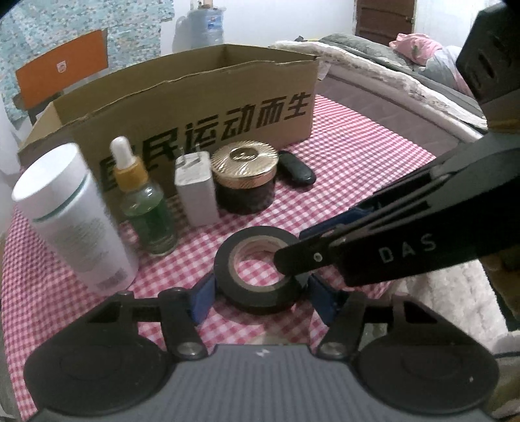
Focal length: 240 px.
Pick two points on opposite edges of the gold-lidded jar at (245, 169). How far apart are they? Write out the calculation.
True span ≈ 6.5 cm
Opposite edges: (242, 141), (250, 213)
Span in pixels = √((250 − 242)² + (213 − 141)²) = 72 px
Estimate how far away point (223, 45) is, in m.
0.334
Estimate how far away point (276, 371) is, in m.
0.050
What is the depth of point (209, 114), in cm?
19.5
